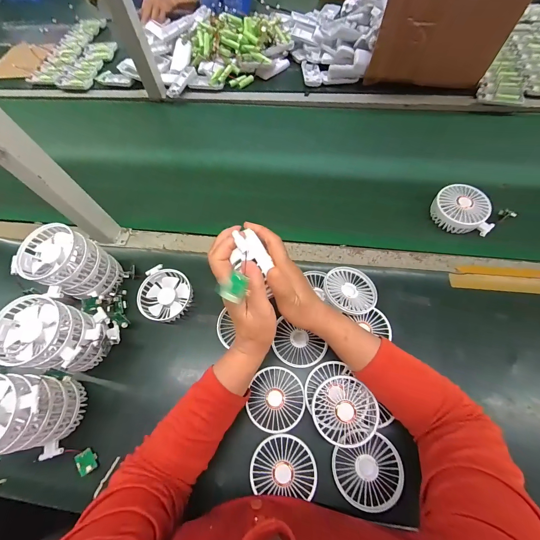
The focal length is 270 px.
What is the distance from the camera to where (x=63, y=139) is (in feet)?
2.03

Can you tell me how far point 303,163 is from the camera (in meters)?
0.71

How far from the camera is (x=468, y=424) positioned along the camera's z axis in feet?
0.99

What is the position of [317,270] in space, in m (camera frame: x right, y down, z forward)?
(0.086, 0.001, 0.495)

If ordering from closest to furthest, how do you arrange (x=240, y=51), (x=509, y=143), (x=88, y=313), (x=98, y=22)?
(x=88, y=313) < (x=509, y=143) < (x=240, y=51) < (x=98, y=22)

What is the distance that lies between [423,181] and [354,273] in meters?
0.24

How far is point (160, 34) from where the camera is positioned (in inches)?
30.85

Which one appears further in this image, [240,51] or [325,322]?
[240,51]

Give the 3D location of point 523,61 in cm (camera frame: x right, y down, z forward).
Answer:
(64.1, -52.8, 69.5)

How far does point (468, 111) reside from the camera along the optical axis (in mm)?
675

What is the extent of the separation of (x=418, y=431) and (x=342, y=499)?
130mm

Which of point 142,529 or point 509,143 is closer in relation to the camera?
point 142,529

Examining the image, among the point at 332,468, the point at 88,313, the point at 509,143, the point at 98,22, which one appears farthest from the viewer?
the point at 98,22

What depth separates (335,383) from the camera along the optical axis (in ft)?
1.27

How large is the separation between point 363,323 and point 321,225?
1.107 feet

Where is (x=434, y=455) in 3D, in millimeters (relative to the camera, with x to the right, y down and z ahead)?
(174, 196, 291)

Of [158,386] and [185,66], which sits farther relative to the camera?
[185,66]

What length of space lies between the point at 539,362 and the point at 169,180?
2.675 ft

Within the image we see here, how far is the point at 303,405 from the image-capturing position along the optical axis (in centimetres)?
39.9

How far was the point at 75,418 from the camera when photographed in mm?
408

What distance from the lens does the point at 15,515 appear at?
2.644 feet

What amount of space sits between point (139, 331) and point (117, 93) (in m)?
0.68

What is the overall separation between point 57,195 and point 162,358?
0.30 metres
